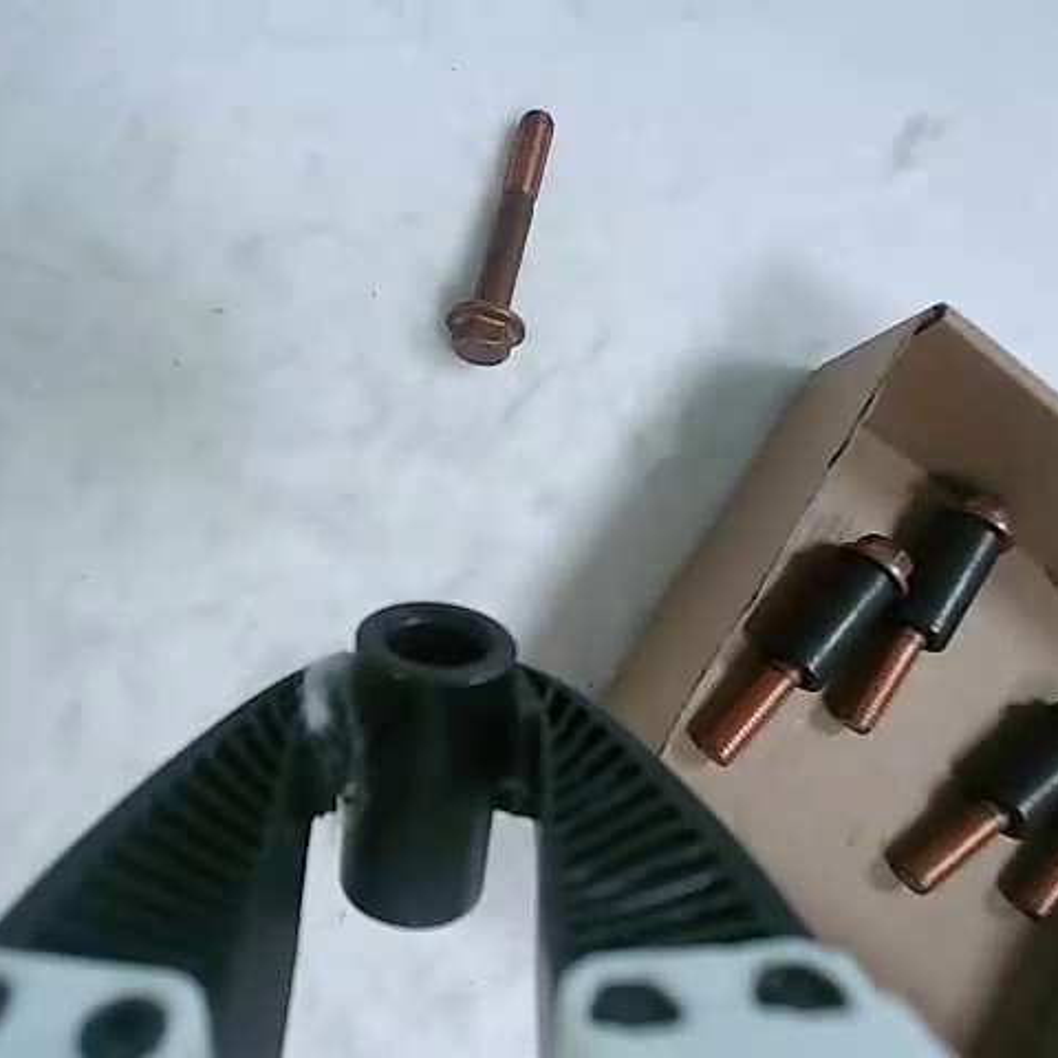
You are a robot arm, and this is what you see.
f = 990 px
estimated width of the black sleeve at x=428, y=761	2 cm
est. length of the black sleeve at x=428, y=761	4 cm
